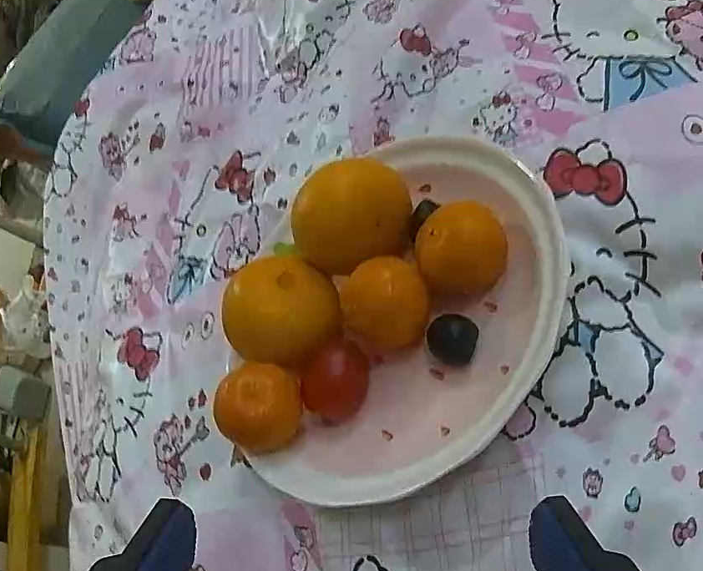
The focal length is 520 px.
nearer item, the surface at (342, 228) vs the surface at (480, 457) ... surface at (480, 457)
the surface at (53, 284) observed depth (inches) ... 18.8
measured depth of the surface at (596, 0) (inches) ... 10.1
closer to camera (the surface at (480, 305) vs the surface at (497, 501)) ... surface at (497, 501)
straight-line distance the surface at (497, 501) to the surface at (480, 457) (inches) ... 0.8
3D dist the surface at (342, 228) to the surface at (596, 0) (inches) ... 8.5
